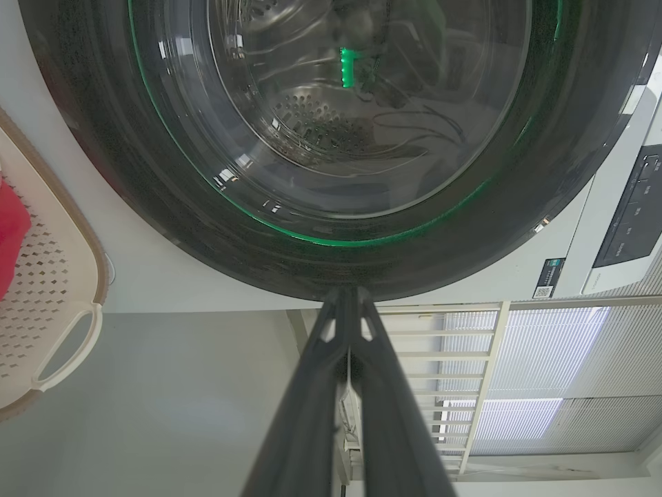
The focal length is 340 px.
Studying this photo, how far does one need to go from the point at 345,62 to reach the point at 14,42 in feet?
1.025

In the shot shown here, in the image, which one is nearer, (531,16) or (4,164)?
(531,16)

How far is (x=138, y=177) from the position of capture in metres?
0.340

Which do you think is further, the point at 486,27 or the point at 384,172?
the point at 384,172

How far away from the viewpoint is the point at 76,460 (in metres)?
0.538

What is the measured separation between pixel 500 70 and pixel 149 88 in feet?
1.018

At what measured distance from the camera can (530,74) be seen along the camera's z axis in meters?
0.279

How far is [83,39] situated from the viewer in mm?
278

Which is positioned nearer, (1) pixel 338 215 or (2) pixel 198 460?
(1) pixel 338 215

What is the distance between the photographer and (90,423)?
1.889ft

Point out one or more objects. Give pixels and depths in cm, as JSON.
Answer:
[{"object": "door", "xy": [347, 269], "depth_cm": 38.4}]

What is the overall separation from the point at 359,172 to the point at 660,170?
0.326 metres

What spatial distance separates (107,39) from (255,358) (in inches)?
46.98

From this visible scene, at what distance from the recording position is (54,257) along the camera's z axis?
17.63 inches

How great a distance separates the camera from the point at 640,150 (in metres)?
0.321

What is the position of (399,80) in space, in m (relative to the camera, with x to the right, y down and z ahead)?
(0.068, -0.164, 0.332)

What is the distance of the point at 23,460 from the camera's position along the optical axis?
0.458 meters

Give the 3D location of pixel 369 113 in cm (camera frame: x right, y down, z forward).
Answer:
(4.2, -14.0, 35.5)
